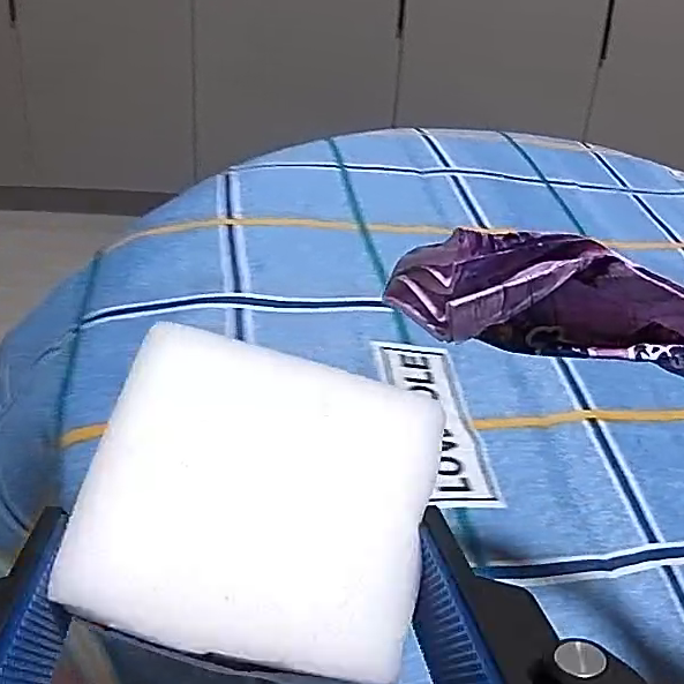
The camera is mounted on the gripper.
What would you say the width of the white foam block is in cm? 5.4
